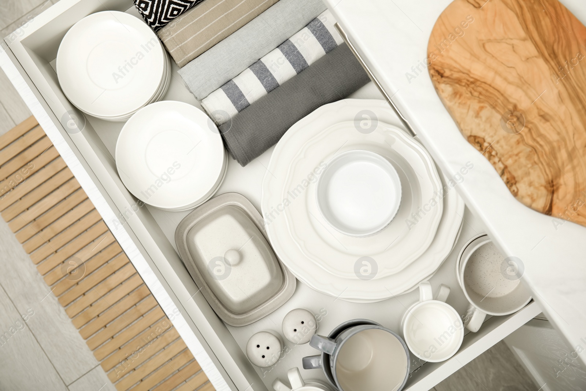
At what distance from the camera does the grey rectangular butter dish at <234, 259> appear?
That's 55.5 centimeters.
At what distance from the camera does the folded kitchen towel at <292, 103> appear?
That's 57.4 centimeters.
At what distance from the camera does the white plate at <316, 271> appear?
That's 53.9 centimeters.
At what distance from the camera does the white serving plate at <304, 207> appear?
That's 54.8 centimeters.
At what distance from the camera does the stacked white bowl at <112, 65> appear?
That's 58.4 centimeters.
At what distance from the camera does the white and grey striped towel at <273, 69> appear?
That's 59.2 centimeters.
